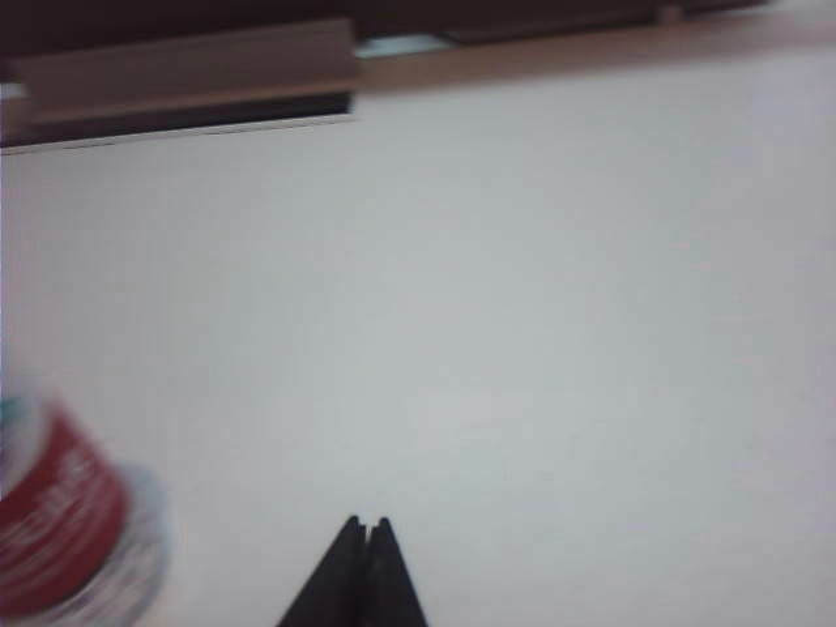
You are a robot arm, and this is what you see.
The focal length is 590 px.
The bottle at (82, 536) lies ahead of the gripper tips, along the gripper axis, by 5.8 cm.
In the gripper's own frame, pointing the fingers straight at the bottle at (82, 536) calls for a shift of 10.0 cm left and 7.6 cm down.
